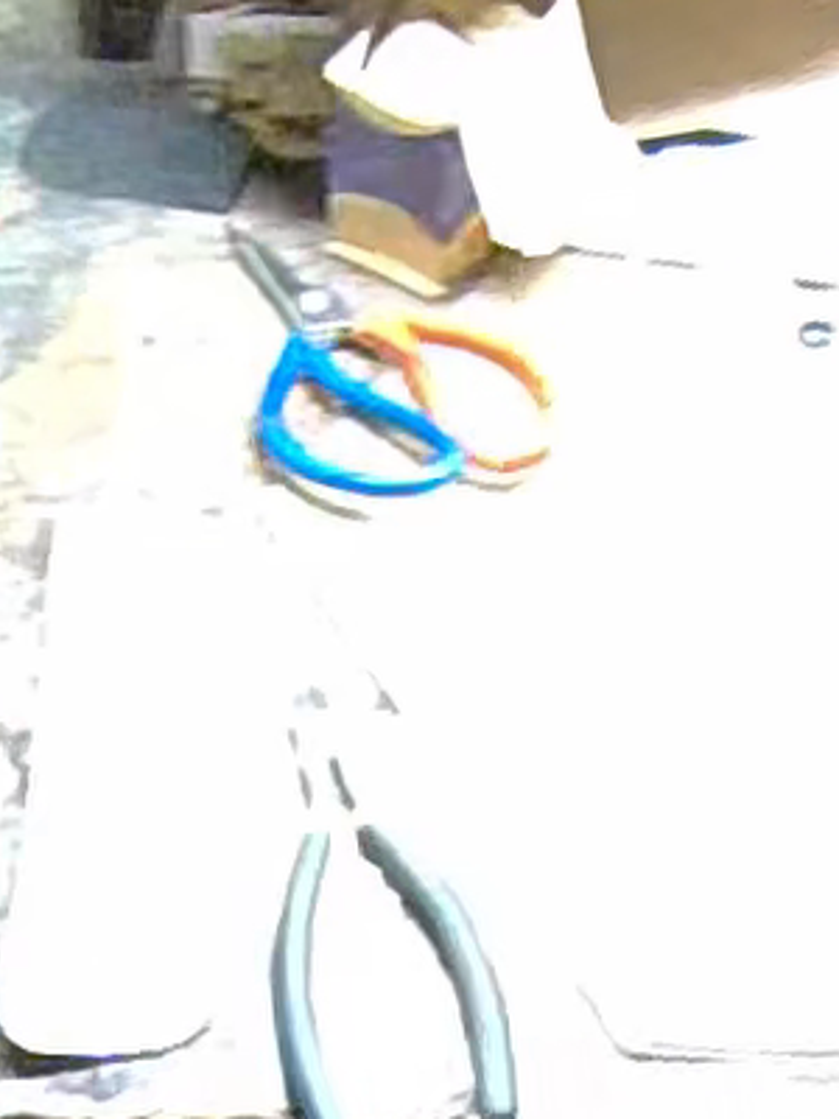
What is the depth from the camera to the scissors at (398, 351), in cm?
65.1
